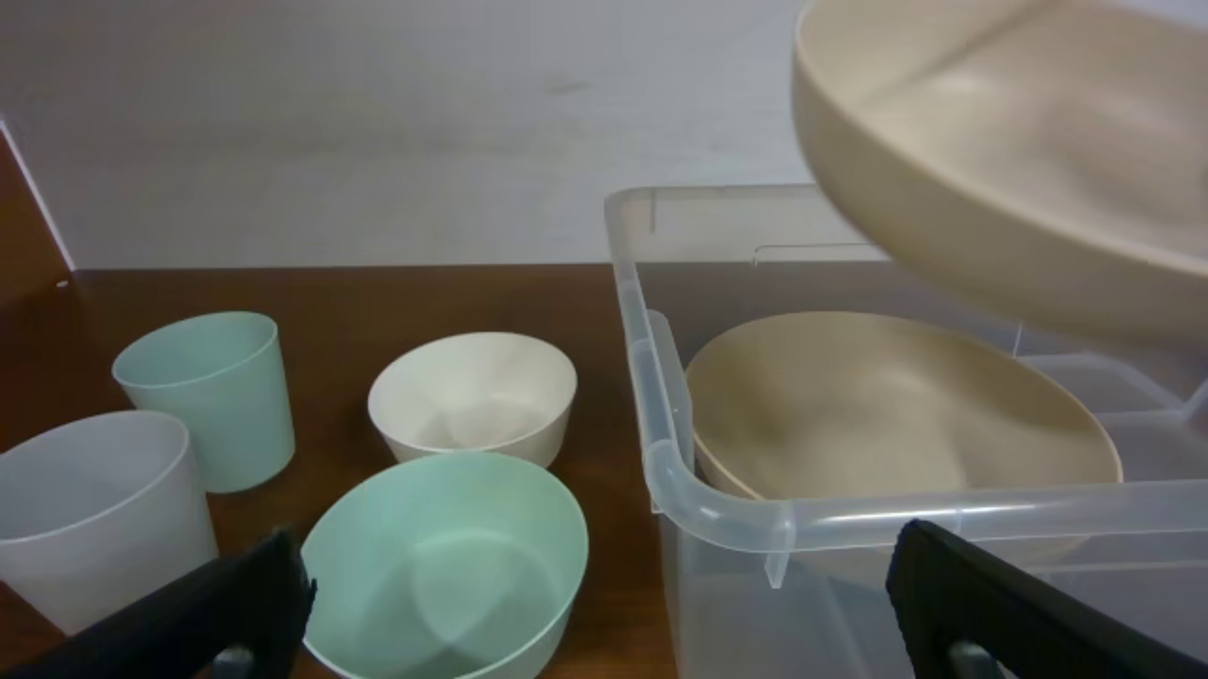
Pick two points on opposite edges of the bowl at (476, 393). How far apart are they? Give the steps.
Real size ≈ 11.4 cm
Opposite edges: (370, 394), (570, 400)
Size in pixels = √((570 − 370)² + (400 − 394)²) = 200 px
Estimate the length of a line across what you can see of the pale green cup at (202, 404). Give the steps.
Real size ≈ 9.8 cm
Opposite edges: (189, 320), (217, 491)
Size in pixels = √((217 − 189)² + (491 − 320)²) = 173 px
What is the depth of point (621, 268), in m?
0.29
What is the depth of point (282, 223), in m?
0.62
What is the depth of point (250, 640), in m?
0.08
